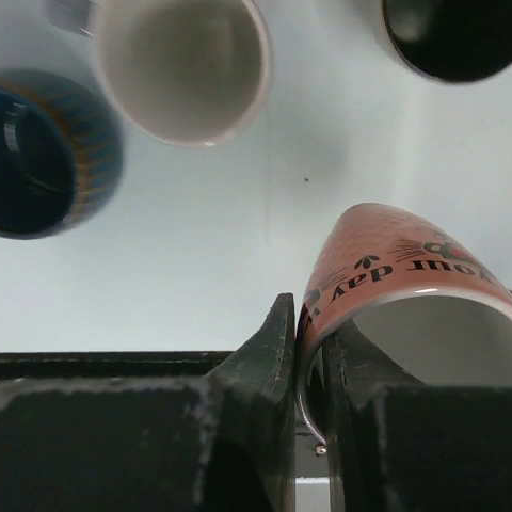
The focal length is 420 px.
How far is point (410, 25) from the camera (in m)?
0.23
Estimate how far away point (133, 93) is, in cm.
17.4
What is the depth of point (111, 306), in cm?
30.8
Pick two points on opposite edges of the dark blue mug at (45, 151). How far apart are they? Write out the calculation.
True size ≈ 8.2 cm
Endpoints: (45, 73), (45, 235)
Apparent size = 235 − 73 = 162 px
